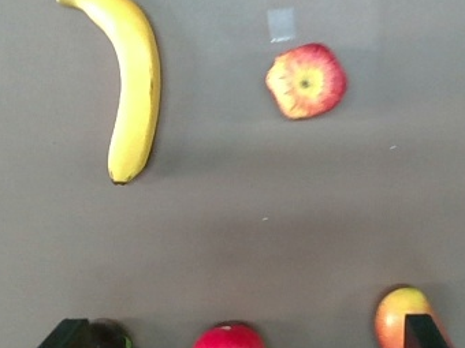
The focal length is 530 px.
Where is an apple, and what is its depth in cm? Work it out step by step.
Pixel: (305, 81)
Opposite edges: (274, 97), (340, 64)
Apparent size = √((340 − 274)² + (97 − 64)²) = 74 px
Physical size ≈ 6.4 cm
Distance from the camera = focal length × physical size / apparent size = 530 × 6.4 / 74 = 45.8 cm
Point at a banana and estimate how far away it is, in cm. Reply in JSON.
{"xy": [121, 19], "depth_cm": 47.9}
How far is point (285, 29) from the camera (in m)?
0.503
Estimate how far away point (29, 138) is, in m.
0.521
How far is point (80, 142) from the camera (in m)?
0.521
